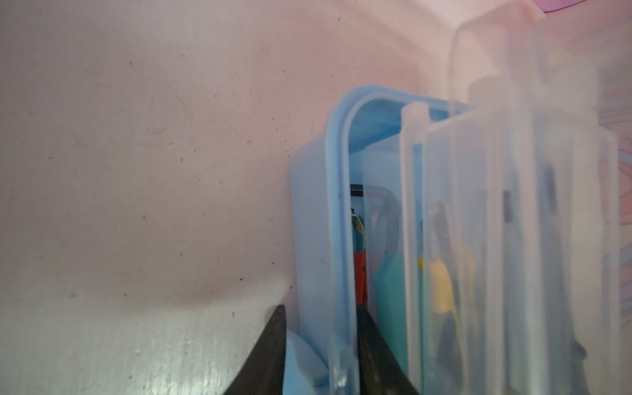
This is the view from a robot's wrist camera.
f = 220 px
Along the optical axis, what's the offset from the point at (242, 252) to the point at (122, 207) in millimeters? -25mm
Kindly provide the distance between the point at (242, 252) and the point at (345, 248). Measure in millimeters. 75mm
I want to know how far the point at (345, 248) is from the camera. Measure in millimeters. 81mm
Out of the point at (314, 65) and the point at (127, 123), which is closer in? The point at (127, 123)
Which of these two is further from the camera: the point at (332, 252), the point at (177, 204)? The point at (177, 204)
